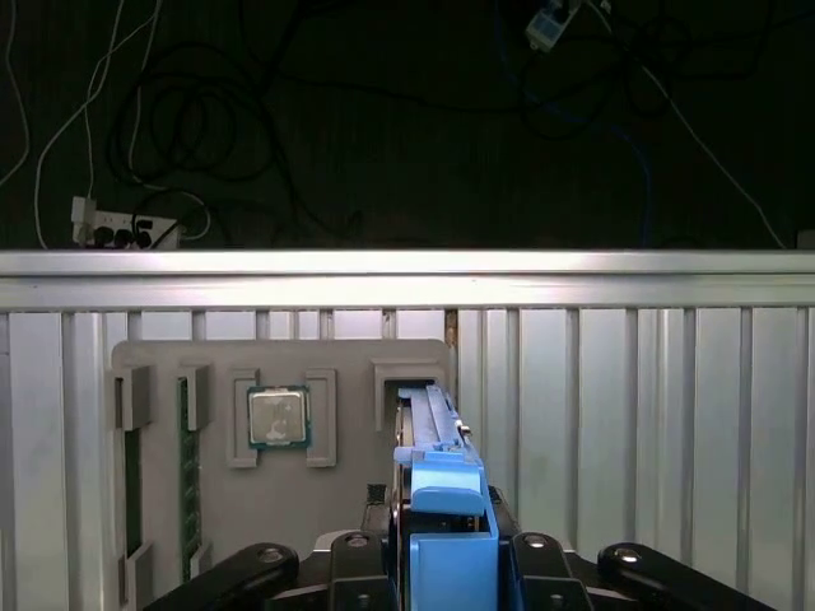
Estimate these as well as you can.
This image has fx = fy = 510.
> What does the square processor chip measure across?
roughly 36 mm
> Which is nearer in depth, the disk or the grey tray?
the disk
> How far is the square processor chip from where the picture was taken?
roughly 298 mm
